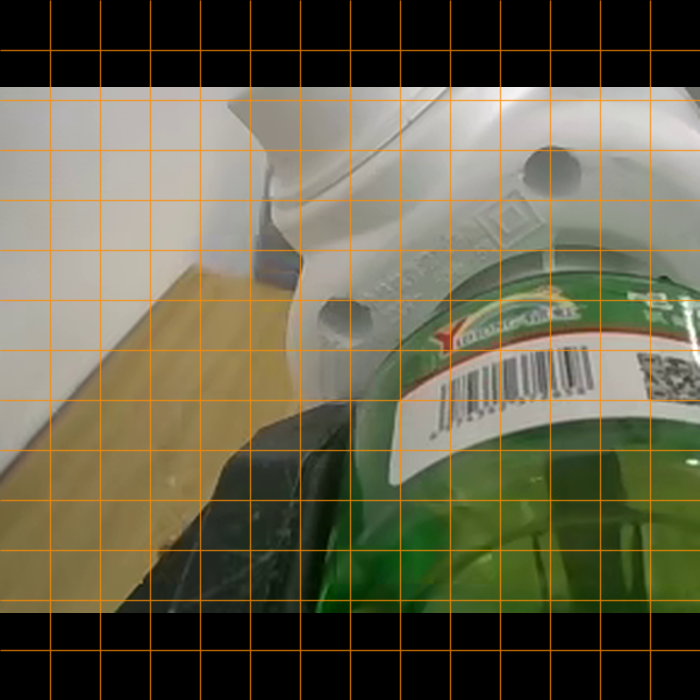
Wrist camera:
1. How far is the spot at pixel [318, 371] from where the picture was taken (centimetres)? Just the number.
10.0
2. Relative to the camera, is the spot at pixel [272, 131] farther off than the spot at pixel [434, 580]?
yes
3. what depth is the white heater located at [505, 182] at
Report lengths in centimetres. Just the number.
9.1
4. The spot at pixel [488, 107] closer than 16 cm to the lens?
yes
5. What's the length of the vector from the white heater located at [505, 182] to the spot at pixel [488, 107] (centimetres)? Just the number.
0.9
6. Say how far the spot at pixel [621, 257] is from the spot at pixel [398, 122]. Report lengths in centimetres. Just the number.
2.6
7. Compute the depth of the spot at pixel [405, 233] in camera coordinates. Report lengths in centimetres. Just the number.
9.5
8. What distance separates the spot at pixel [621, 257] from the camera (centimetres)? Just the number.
8.9
